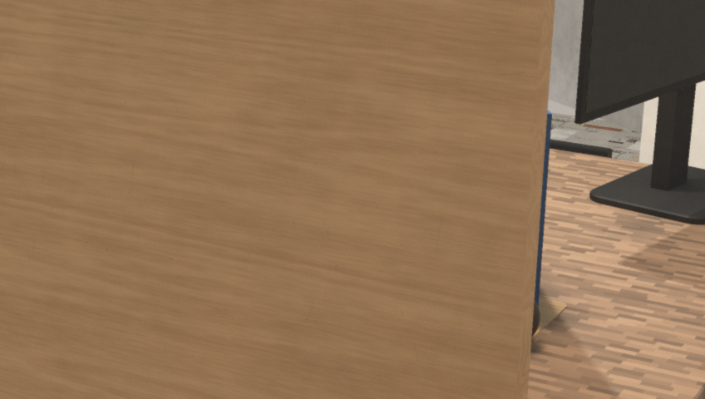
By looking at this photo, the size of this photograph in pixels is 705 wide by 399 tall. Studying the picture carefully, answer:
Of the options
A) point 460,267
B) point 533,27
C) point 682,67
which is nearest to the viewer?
point 533,27

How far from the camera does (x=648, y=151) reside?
2.843 m

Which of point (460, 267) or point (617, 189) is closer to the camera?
point (460, 267)

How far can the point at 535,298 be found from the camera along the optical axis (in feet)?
4.837

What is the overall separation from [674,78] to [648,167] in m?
0.214

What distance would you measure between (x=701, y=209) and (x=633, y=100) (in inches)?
7.26

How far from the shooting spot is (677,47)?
1847 mm

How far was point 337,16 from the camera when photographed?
2.792 feet

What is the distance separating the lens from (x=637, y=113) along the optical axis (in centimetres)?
594.0

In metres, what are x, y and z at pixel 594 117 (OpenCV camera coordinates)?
(0.277, -0.094, 1.709)

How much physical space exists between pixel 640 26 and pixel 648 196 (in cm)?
25.6

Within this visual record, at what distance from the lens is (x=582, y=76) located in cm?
167.2

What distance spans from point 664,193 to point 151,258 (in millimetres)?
1106

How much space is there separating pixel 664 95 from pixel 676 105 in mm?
20

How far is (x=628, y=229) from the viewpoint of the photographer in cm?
180.7

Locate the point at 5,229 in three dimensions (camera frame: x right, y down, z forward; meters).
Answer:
(-0.235, 0.021, 1.010)

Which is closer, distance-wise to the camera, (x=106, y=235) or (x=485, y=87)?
(x=485, y=87)

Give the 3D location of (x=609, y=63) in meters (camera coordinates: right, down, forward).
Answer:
(0.295, -0.156, 1.712)

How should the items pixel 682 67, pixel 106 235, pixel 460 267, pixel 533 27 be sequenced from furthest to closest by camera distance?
pixel 682 67
pixel 106 235
pixel 460 267
pixel 533 27

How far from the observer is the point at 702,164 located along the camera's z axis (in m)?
2.799

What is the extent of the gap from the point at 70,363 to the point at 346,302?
0.227 meters

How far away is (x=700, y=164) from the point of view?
2801 mm
